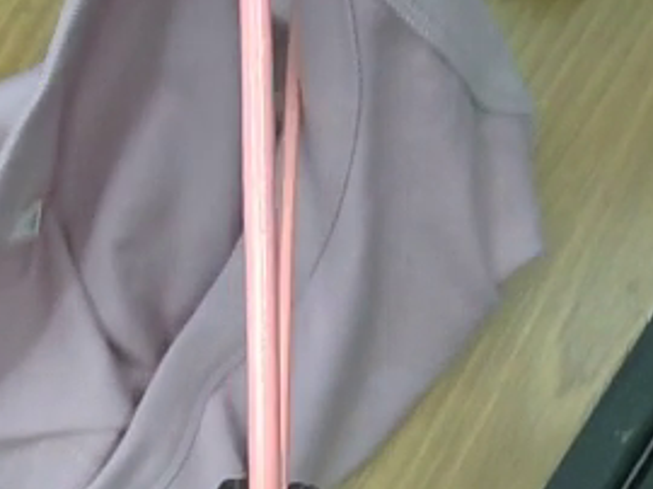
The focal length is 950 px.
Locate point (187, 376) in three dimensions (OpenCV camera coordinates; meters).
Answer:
(-0.049, 0.047, 0.332)

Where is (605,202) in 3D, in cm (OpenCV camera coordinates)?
(11.4, -1.6, 39.3)

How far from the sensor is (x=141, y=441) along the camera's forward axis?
32.2 cm

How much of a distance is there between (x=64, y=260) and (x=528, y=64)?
0.211m

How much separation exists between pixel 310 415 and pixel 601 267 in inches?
5.56

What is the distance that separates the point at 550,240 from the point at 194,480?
6.77 inches

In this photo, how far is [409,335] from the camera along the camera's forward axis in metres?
0.344

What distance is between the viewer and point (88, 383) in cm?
32.4

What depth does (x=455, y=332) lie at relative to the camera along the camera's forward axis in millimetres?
354

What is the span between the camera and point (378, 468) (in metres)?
0.366

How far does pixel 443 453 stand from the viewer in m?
0.368

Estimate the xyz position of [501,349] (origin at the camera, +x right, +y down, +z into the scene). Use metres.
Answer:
(0.070, 0.042, 0.378)

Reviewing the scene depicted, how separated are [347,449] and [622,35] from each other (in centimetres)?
20.7

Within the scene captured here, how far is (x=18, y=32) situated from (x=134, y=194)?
0.472 ft

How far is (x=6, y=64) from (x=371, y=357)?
0.198 metres

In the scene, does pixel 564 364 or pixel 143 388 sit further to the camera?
pixel 564 364

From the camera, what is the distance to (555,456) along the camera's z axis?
0.369 metres

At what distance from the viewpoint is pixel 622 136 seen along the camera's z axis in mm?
400

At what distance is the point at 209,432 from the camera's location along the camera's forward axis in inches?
13.15
